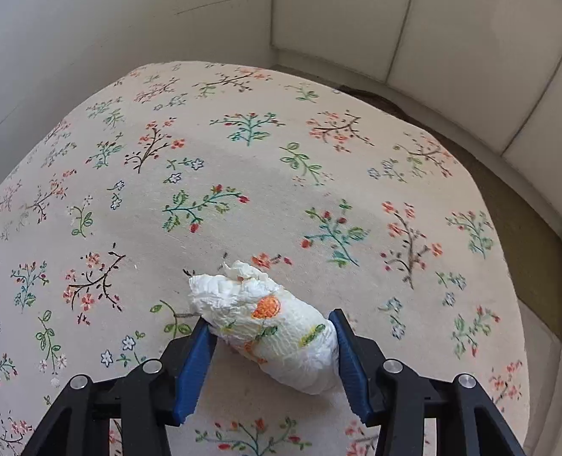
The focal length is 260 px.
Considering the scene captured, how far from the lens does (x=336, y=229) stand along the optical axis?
0.158 metres

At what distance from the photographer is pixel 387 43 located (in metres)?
0.536

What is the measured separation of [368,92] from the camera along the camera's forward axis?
2.351 ft

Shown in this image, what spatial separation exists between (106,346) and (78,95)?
0.478m

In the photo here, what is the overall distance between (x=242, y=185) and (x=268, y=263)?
5.5cm

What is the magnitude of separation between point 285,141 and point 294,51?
2.442 ft

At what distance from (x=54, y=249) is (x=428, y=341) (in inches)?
10.52

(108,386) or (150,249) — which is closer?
(108,386)

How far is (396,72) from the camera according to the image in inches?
23.28

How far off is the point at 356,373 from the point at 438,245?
0.129m

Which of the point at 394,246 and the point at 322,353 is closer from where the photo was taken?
the point at 322,353

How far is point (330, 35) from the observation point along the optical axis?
610 mm

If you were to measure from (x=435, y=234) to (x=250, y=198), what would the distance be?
0.431 ft

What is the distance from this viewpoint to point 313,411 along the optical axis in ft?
0.358

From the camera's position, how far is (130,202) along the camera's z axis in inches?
6.32

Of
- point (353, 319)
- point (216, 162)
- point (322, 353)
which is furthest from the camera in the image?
point (216, 162)

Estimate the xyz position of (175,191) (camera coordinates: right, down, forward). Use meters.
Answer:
(-0.070, -0.025, 0.164)

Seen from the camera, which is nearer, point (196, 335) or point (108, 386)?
point (108, 386)

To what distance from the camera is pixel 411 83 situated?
0.588 metres

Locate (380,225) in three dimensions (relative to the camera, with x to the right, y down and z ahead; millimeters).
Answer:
(64, -2, 162)

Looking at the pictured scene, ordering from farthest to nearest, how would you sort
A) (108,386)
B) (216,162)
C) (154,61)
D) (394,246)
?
(154,61), (216,162), (394,246), (108,386)

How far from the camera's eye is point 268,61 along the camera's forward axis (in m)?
0.791

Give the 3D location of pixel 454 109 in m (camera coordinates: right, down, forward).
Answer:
(0.483, -0.342, 0.559)
